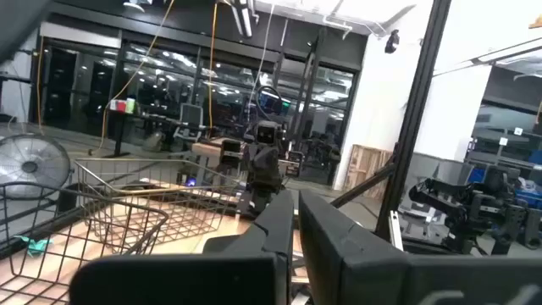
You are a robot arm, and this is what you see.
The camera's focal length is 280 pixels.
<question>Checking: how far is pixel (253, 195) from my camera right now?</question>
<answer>about 0.78 meters</answer>
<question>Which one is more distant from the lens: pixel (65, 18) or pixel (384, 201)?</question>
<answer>pixel (65, 18)</answer>
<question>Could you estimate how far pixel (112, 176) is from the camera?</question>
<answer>about 3.45 meters</answer>
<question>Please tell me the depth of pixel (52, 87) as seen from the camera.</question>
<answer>about 4.41 meters</answer>
